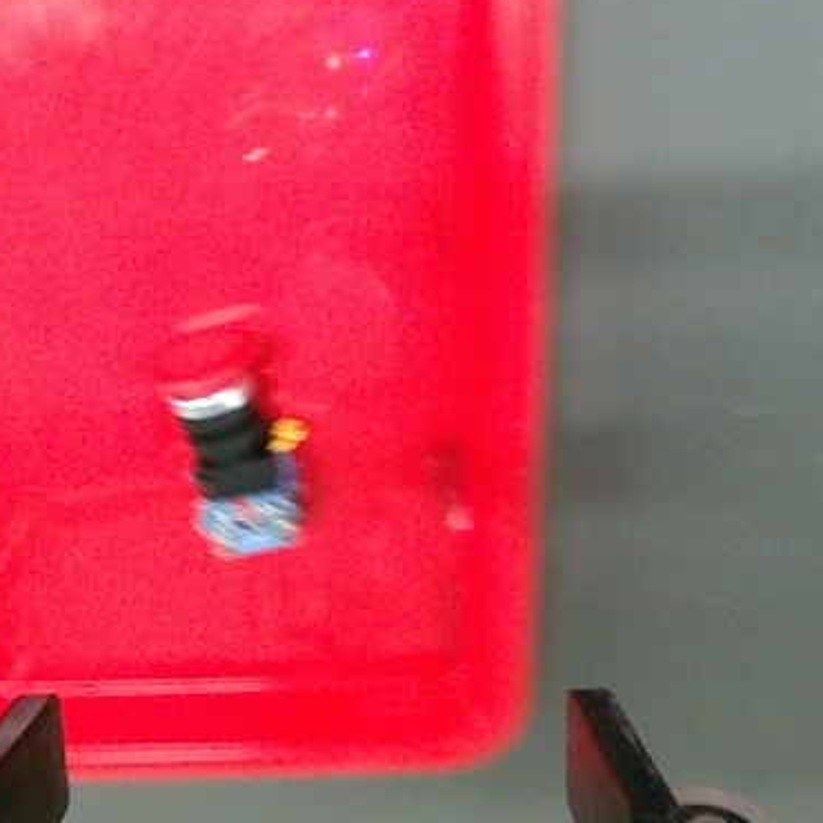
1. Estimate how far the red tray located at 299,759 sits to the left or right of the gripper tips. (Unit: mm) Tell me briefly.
I'd say 22 millimetres left.
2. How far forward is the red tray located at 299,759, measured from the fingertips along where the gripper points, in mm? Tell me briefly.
That'd be 200 millimetres.
